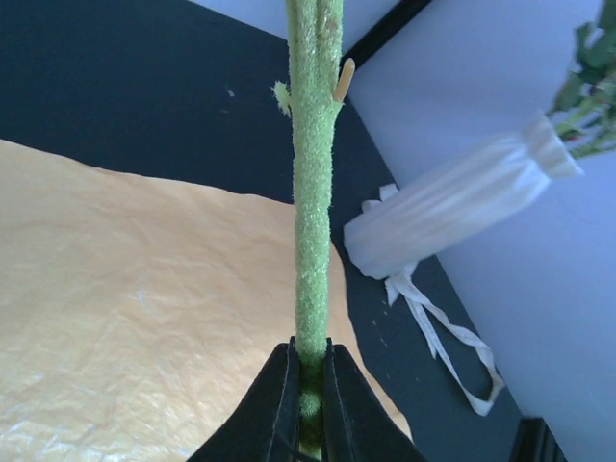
> What's the camera depth reading for point 590,328? (Unit: cm)
About 57.4 cm
> Report the point-to-point distance between point 290,126 and point 590,328. (Unit: cm)
About 54.5 cm
> Along the viewing direction, how far away is point 431,392? (Unit: cm)
About 44.2 cm
> Which object lies further away from the lens, point 269,352 or point 290,126?
Point 290,126
> Give me the range from the camera to point 221,102. (Unit: cm)
About 41.5 cm
> Compute the depth of point 527,183 in camera coordinates. (Unit: cm)
About 33.8 cm
